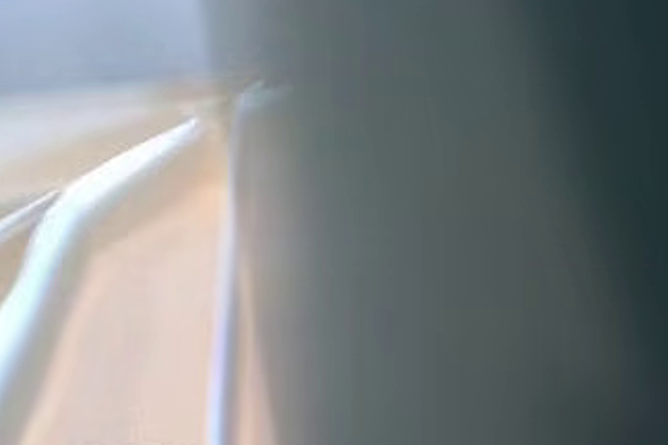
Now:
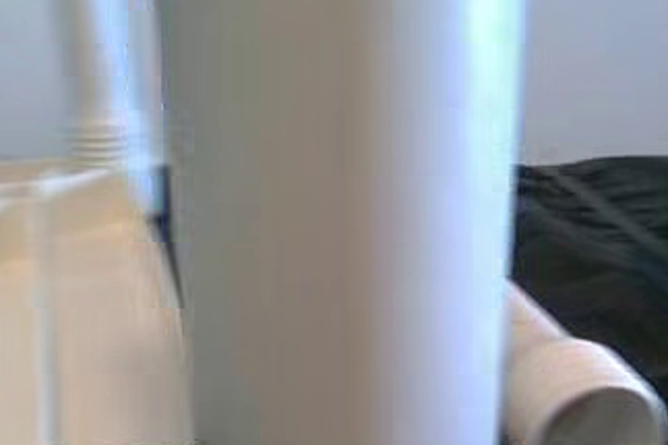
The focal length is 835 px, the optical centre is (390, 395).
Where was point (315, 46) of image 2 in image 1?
out of view
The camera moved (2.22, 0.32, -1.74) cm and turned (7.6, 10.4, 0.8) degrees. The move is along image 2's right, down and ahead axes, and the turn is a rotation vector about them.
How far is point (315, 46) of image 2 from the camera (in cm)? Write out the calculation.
In image 1: out of view, so can't triangulate
Estimated depth ≈ 7.3 cm
